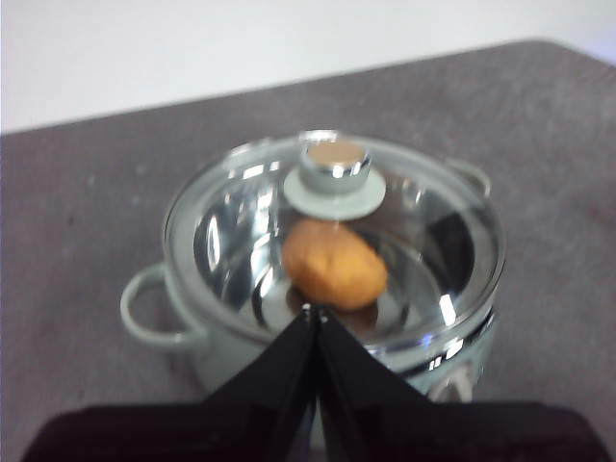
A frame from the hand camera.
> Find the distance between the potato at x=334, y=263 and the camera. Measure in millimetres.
Around 340 millimetres.
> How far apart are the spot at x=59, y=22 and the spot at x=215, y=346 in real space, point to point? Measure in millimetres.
Around 599 millimetres.
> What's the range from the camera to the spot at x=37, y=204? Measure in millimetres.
Around 566 millimetres.
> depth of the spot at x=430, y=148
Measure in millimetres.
Around 645 millimetres.
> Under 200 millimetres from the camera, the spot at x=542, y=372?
No.
